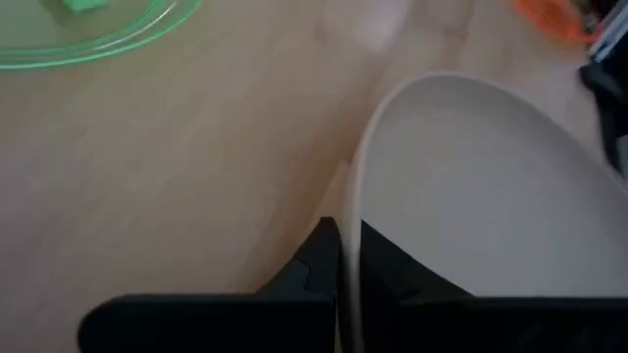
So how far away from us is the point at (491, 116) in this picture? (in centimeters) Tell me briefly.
18.0 centimeters.
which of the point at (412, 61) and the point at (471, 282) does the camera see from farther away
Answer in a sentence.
It would be the point at (412, 61).
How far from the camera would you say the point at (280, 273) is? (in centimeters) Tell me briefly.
Roughly 6.7 centimeters.
